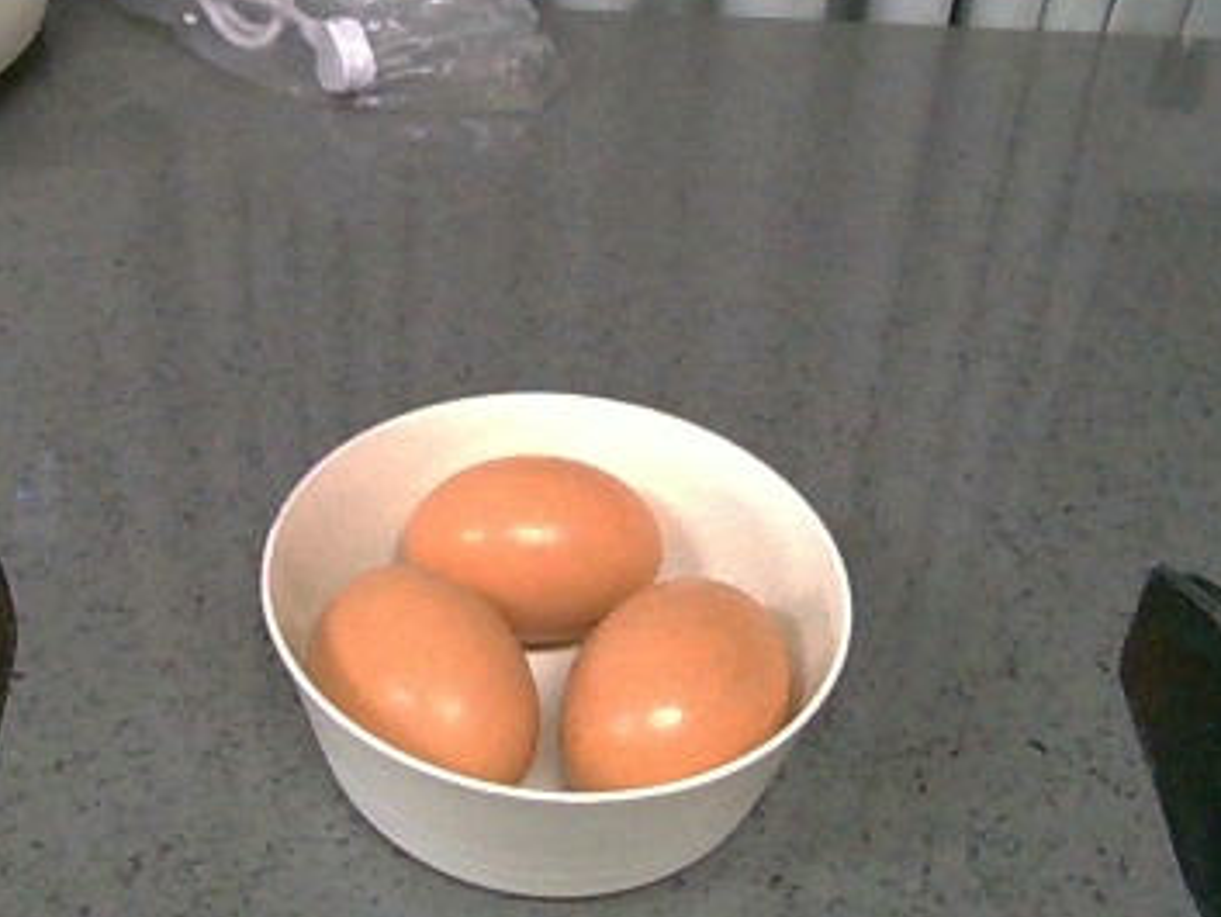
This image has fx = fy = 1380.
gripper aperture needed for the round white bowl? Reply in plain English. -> I'd estimate 4.6 inches.
